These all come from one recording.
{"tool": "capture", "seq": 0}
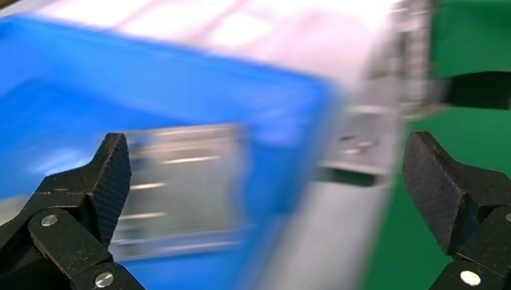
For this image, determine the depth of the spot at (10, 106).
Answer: approx. 434 mm
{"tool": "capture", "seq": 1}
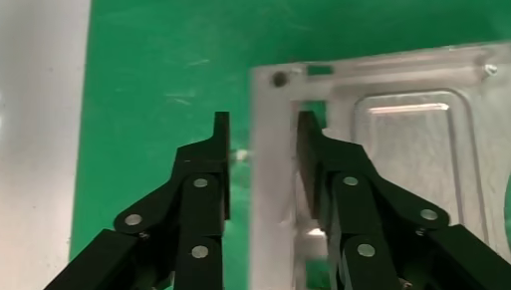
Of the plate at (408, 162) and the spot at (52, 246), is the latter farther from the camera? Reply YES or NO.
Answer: YES
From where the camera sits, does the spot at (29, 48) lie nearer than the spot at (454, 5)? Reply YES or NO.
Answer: NO
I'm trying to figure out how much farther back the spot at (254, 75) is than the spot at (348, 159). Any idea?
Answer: approx. 83 mm
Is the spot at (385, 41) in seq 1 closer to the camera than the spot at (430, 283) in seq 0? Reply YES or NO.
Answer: YES
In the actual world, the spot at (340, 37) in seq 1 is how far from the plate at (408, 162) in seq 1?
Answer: approx. 69 mm
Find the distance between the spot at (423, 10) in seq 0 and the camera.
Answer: approx. 1267 mm
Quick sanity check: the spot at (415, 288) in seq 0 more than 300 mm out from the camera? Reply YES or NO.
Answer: YES
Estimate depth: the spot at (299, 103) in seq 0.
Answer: approx. 330 mm
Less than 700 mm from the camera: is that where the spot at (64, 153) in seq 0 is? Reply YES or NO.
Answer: YES
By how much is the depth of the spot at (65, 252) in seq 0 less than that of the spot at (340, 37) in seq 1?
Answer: 119 mm
